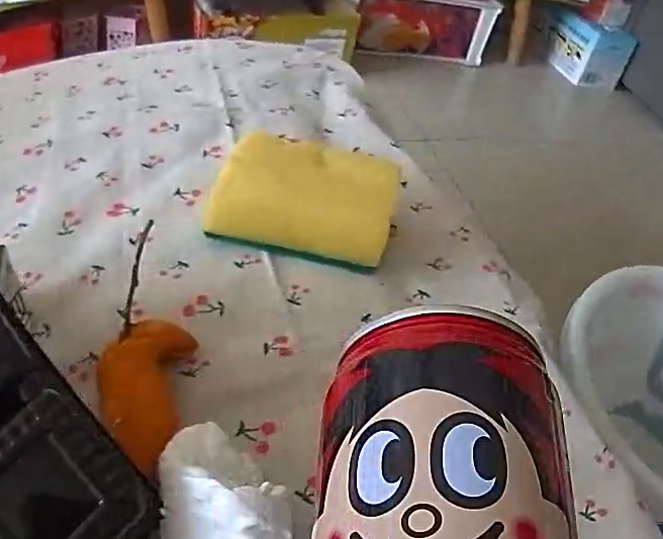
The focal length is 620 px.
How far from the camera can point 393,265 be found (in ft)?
1.010

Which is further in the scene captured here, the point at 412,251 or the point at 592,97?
the point at 592,97

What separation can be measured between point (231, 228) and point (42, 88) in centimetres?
22.7

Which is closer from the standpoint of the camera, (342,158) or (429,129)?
(342,158)

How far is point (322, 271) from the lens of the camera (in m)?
0.291

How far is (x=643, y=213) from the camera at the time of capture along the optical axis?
3.269 feet

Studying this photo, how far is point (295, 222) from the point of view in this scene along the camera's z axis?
280 mm

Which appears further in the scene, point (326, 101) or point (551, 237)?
point (551, 237)

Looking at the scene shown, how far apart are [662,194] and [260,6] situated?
0.837 m

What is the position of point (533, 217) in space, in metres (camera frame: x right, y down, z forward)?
(0.300, -0.086, 0.913)

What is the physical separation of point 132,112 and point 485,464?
1.142 ft

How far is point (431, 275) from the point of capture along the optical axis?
0.310 meters

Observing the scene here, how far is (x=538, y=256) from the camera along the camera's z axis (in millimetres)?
846

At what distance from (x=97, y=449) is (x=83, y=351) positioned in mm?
93

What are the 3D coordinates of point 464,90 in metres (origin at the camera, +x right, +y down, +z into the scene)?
(0.247, -0.367, 1.195)

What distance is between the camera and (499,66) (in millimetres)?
1339

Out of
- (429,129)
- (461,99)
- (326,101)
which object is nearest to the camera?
(326,101)

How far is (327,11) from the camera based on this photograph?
47.20 inches

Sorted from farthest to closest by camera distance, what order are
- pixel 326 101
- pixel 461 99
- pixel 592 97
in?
pixel 592 97, pixel 461 99, pixel 326 101

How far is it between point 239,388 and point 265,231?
0.256 ft

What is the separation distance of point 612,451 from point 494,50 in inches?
51.07

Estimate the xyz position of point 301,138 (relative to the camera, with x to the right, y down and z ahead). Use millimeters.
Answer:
(-20, -81, 375)

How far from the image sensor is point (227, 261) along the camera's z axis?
28.9cm
